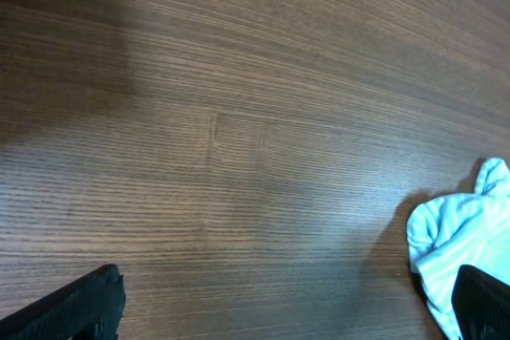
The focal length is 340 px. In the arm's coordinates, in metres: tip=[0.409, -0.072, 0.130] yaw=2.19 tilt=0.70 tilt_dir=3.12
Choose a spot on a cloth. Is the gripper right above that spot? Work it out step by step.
Cloth: at (494, 229)
Spot straight below the gripper: (189, 229)
Offset right in the picture ≈ 0.292 m
Offset up in the picture ≈ -0.008 m
Picture right, in the arm's axes = (cos(yaw), sin(yaw)) = (cos(2.19), sin(2.19)) = (-0.580, 0.814)
Picture up, in the arm's axes = (-sin(yaw), cos(yaw)) = (-0.814, -0.580)
Move = offset right × picture right + offset up × picture up = 0.292 × (-0.580, 0.814) + (-0.008) × (-0.814, -0.580) = (-0.163, 0.242) m
Goal = tip + move = (0.409, -0.072) + (-0.163, 0.242) = (0.246, 0.170) m
Distance to move = √((-0.163)² + 0.242²) = 0.292 m
Lined up (within 0.02 m)? 0.292 ≥ 0.02, so no
